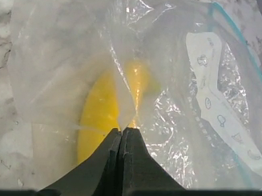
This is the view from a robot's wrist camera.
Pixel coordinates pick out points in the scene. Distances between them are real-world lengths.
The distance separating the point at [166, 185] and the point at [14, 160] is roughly 130 millimetres.
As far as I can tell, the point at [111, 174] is 93 millimetres from the camera.
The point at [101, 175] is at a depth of 89 millimetres.
